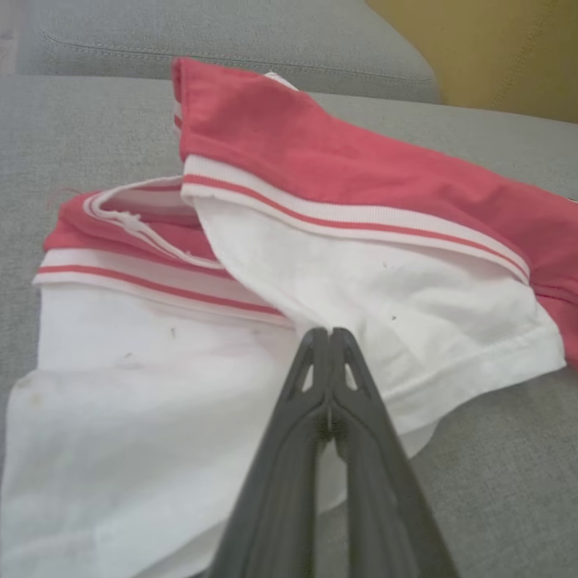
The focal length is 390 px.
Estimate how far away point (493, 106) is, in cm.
60.3
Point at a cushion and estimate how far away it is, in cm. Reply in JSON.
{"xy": [324, 42], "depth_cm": 51.2}
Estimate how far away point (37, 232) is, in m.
0.164
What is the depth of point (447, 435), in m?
0.151
